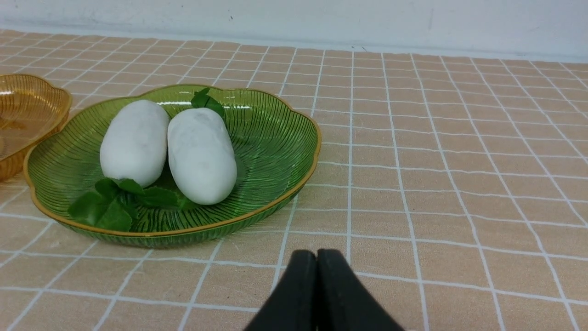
Question: Determine whether the radish at (200, 153) is narrower than 40 millimetres. Yes or no?
Answer: No

